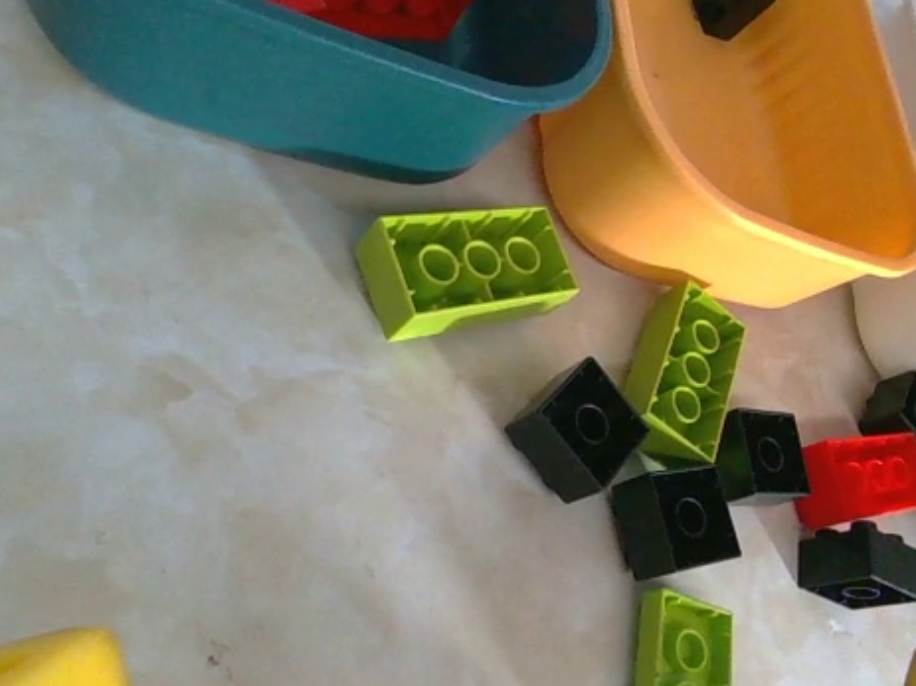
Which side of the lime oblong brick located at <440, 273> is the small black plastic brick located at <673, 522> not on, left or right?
left
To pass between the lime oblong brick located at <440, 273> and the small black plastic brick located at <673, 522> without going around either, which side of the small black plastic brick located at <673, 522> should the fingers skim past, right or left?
left
